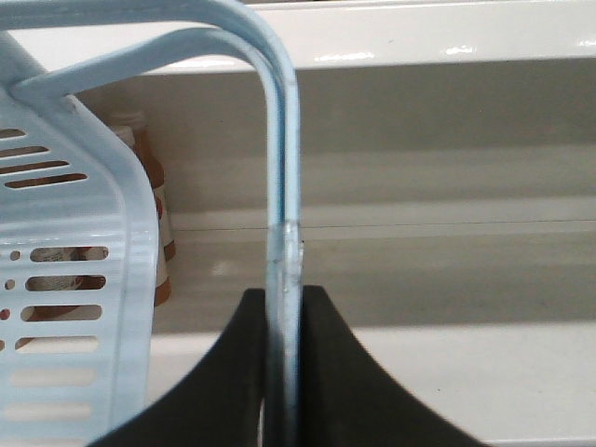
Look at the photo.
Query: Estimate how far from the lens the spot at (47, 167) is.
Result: 21.0 centimetres
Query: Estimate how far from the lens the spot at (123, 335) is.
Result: 22.8 centimetres
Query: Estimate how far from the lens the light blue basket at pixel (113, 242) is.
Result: 23.9 centimetres
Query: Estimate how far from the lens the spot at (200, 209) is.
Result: 59.7 centimetres
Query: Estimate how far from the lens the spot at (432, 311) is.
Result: 48.1 centimetres
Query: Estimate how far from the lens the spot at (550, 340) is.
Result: 43.4 centimetres
